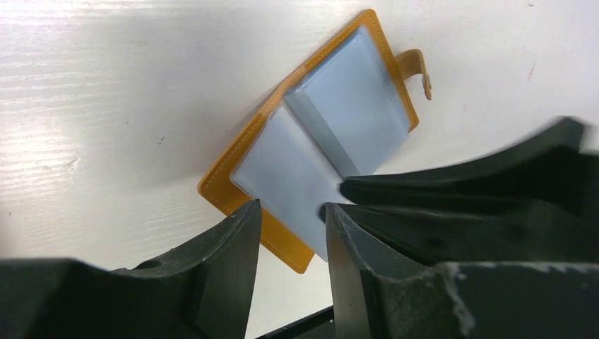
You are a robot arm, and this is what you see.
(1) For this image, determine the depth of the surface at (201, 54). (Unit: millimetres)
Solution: 163mm
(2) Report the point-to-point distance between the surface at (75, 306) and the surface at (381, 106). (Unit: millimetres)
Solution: 209mm
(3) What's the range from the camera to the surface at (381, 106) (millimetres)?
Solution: 217mm
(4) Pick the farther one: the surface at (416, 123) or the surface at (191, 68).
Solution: The surface at (416, 123)
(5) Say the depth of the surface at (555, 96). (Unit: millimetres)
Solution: 343mm
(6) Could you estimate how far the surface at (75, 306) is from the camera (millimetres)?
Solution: 35mm
